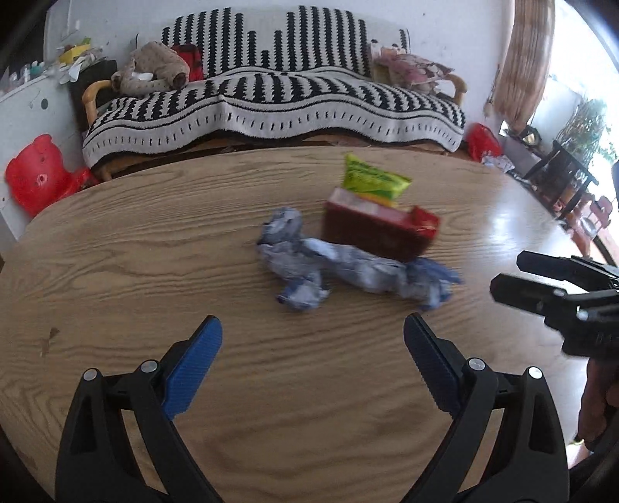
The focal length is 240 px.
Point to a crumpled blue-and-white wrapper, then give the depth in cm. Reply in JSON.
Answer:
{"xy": [349, 271], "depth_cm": 16.8}

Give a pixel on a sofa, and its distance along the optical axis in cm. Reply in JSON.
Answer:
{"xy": [271, 103], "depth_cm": 66.5}

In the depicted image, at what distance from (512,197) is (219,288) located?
1.774 feet

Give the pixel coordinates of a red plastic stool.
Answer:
(35, 174)

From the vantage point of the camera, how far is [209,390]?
0.126m

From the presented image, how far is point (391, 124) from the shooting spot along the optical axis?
776 mm

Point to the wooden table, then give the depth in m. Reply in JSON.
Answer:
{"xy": [116, 252], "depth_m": 0.192}

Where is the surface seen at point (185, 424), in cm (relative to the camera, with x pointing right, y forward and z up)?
(-8.0, 10.6, -11.1)

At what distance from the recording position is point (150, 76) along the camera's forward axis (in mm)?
659

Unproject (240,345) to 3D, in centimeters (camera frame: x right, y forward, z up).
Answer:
(-4.8, 15.0, -6.5)

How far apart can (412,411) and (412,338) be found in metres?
0.075

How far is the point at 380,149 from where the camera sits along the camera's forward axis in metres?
0.383

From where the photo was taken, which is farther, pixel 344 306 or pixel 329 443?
pixel 344 306

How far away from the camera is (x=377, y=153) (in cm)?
36.9

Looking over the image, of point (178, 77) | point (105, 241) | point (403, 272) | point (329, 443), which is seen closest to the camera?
point (329, 443)

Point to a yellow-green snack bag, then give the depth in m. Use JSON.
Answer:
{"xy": [371, 179], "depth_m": 0.222}

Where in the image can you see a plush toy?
(154, 69)

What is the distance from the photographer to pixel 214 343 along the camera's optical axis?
9.9 centimetres

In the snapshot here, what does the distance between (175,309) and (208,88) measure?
2.637 ft

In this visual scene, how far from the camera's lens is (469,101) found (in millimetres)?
1420

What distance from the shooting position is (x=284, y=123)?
0.717 metres

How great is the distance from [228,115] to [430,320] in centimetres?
77.0

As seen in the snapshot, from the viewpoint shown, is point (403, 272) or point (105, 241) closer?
point (403, 272)
